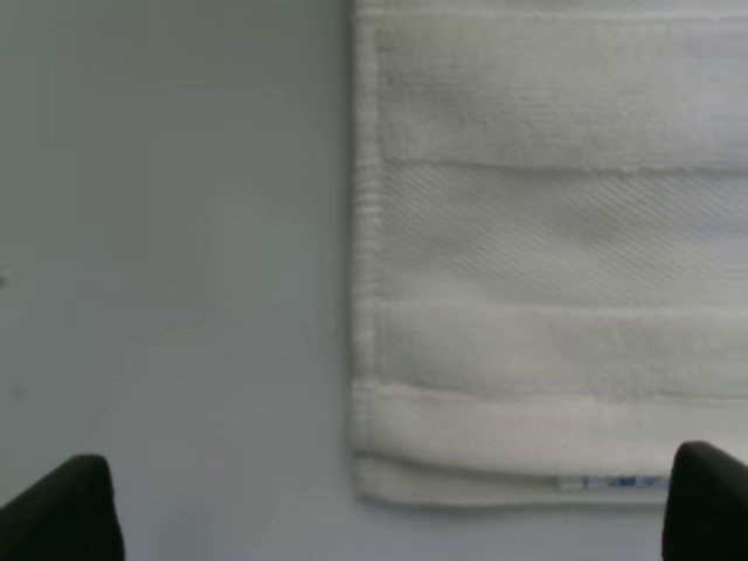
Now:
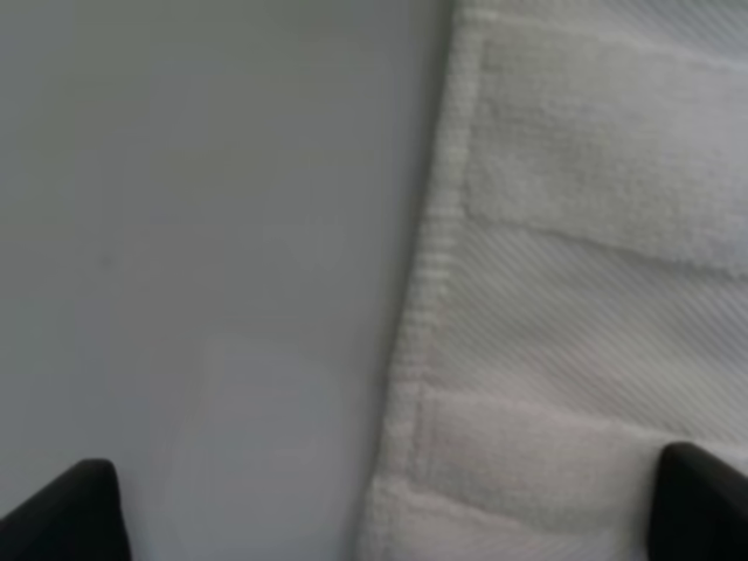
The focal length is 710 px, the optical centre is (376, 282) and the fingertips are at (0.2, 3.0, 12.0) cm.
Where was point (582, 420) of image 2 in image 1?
[500, 306]
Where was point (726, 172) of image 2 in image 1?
[564, 94]
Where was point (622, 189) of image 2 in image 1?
[491, 120]
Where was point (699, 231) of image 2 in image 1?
[552, 141]
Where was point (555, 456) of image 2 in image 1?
[483, 337]
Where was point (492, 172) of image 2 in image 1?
[396, 124]
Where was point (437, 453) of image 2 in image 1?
[393, 349]
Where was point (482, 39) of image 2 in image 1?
[373, 29]
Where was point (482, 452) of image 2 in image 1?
[427, 343]
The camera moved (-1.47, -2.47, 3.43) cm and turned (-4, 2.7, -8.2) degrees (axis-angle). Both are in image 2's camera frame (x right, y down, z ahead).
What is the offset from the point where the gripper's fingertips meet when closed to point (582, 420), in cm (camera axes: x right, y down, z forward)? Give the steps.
In image 1: (500, 306)
Lens distortion: small
With the camera's turn undone = (500, 306) rotated by (4, -2.7, 8.2) degrees = (465, 272)
Parallax in y = 272 - 420 = -148 px
Pixels from centre = 272 - 282 = -10 px
Depth = (focal length × move down - pixels from centre × move ahead) / parallax = (710 × (-2.47) - (-10) × 3.43) / (-148) = (-1753.7 - (-34.3)) / (-148) = -1719.4 / (-148) = 11.6 cm
Right of the camera = (x - centre x) × depth / focal length = (582 - 376) × 11.6 / 710 = 3.4 cm
Down from the camera = (y - centre y) × depth / focal length = (420 - 282) × 11.6 / 710 = 2.3 cm
Offset = (right, down, depth) - fingertips = (3.4, 2.3, 11.6) - (0.2, 3.0, 12.0) = (3.2, -0.7, -0.4) cm
If I closed now, would that point be between the fingertips? maybe
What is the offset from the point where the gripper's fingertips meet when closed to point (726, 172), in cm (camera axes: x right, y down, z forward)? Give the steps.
In image 1: (564, 94)
Lens distortion: small
With the camera's turn undone = (564, 94) rotated by (4, -2.7, 8.2) degrees = (561, 70)
Parallax in x = 561 - 726 = -165 px
Pixels from centre = 561 - 376 = 185 px
Depth = (focal length × move right - pixels from centre × move ahead) / parallax = (710 × (-1.47) - 185 × 3.43) / (-165) = (-1043.7 - 634.55) / (-165) = -1678.25 / (-165) = 10.2 cm
Right of the camera = (x - centre x) × depth / focal length = (726 - 376) × 10.2 / 710 = 5.0 cm
Down from the camera = (y - centre y) × depth / focal length = (172 - 282) × 10.2 / 710 = -1.6 cm
Offset = (right, down, depth) - fingertips = (5.0, -1.6, 10.2) - (0.2, 3.0, 12.0) = (4.8, -4.6, -1.8) cm
If I closed now, would that point be between the fingertips? no
